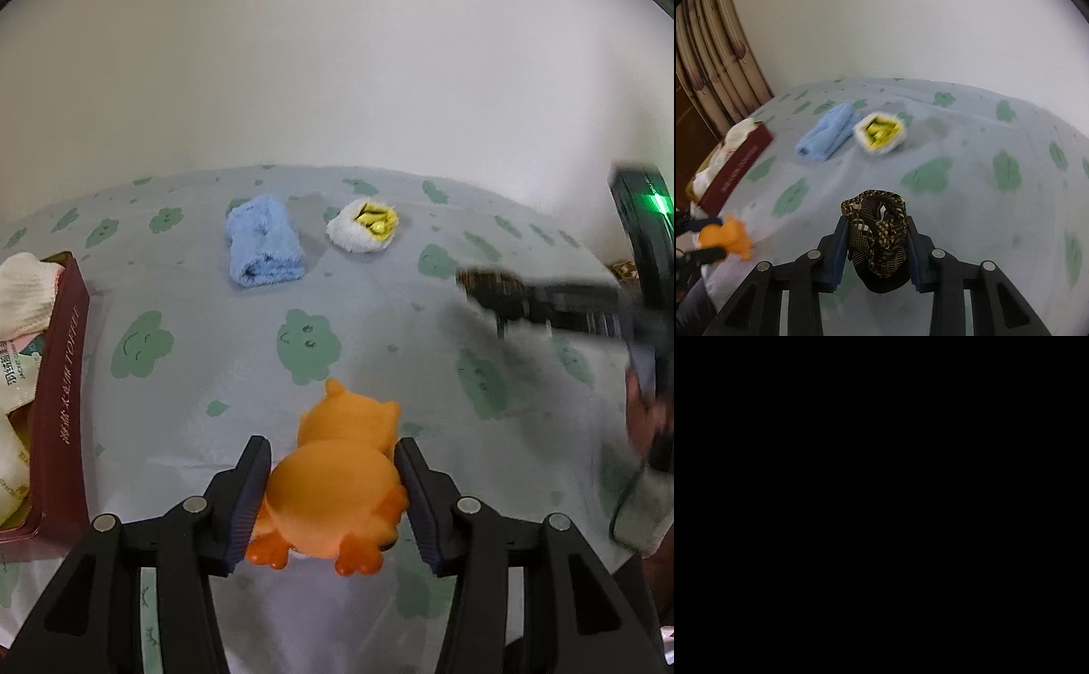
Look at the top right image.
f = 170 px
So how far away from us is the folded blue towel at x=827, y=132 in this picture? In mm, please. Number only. 251
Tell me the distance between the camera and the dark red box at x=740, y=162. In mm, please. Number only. 260
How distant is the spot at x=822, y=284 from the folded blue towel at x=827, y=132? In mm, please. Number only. 224
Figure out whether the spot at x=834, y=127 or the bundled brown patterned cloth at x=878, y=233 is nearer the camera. bundled brown patterned cloth at x=878, y=233
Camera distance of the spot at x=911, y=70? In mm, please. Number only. 385
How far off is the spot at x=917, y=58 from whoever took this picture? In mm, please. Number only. 355
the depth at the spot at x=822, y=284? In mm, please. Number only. 60
